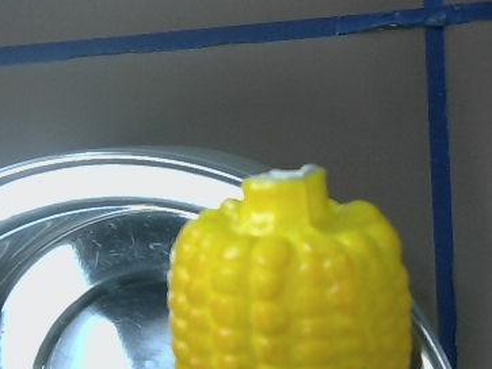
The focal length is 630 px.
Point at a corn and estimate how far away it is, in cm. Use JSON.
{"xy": [289, 301], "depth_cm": 11.0}
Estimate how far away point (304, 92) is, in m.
0.327
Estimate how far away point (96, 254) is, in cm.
29.1
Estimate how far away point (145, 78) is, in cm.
33.0
